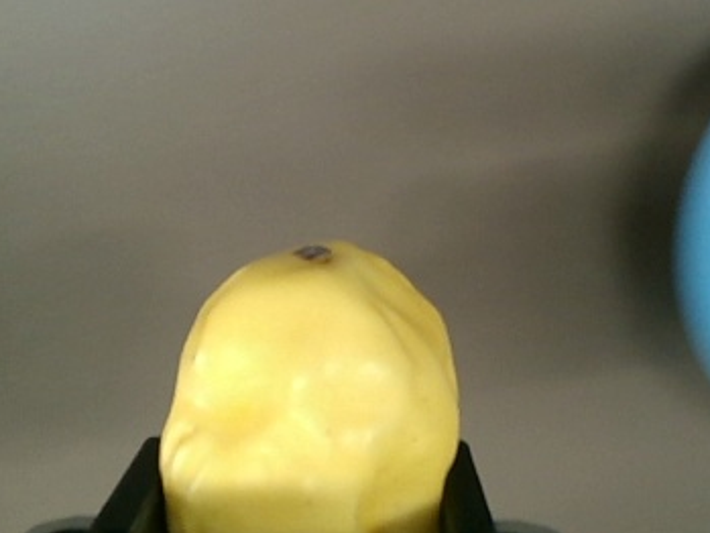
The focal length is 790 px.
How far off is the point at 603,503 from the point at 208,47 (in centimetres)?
25.6

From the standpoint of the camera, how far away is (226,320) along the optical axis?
12.9 centimetres

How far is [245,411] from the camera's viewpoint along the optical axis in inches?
4.85

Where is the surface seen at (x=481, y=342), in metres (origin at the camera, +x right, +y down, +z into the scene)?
(0.052, 0.031, 0.329)

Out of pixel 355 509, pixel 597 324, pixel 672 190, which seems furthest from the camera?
pixel 597 324

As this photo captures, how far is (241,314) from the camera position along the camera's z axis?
0.128 metres

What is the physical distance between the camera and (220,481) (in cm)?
12.4

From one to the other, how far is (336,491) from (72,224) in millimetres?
235

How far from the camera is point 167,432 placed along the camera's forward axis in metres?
0.133

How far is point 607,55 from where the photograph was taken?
28.4cm

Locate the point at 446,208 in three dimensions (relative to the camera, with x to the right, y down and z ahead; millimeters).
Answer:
(36, -23, 310)

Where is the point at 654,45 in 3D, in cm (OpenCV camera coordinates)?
(11.0, -8.1, 28.2)

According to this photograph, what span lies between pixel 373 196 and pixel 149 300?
0.341 feet

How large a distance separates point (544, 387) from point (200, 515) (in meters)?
0.232

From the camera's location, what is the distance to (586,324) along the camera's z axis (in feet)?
1.061

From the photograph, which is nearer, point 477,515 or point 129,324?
point 477,515

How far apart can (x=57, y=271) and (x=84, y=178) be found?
4.3 centimetres

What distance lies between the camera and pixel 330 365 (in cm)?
12.4

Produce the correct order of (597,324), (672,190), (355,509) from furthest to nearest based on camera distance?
(597,324) > (672,190) > (355,509)

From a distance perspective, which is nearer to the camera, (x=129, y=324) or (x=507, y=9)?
(x=507, y=9)

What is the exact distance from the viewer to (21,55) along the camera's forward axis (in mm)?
298

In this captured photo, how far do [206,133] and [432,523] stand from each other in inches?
8.15
